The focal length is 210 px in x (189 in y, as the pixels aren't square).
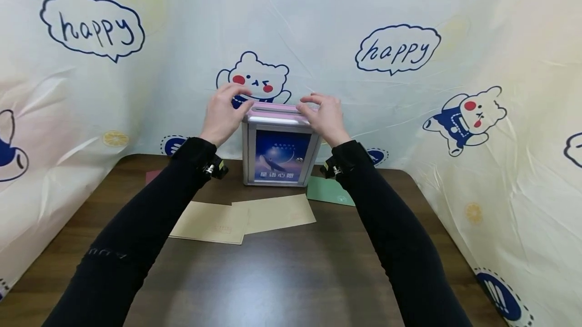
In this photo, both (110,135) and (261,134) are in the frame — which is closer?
(261,134)

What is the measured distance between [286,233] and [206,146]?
346 millimetres

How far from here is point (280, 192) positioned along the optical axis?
0.669 m

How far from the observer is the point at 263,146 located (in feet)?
1.783

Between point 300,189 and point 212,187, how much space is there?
273 mm

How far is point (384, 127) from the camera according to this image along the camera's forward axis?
0.665 meters

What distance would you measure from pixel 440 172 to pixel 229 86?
0.693 metres

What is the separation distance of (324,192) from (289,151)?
0.217 m

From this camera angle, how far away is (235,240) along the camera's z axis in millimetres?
523

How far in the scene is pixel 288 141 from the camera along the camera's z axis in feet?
1.774

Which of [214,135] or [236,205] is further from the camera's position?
[236,205]

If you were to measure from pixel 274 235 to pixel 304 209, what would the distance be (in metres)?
0.120

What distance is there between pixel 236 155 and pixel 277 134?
11.36 inches

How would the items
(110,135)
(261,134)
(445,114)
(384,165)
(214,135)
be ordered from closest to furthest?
(214,135)
(261,134)
(110,135)
(445,114)
(384,165)

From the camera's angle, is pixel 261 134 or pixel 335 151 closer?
pixel 335 151

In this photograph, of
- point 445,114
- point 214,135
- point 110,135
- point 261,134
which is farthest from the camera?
point 445,114

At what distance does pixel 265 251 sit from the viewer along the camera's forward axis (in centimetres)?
52.1

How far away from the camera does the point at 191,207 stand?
1.882ft

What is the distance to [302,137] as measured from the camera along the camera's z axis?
53.6 centimetres

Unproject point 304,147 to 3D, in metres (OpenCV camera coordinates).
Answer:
(0.029, -0.045, 0.558)

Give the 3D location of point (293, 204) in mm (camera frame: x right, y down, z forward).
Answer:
(2, 137, 636)

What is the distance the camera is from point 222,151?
2.417 ft

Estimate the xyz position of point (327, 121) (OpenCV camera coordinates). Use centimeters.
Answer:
(6.6, -8.9, 41.2)
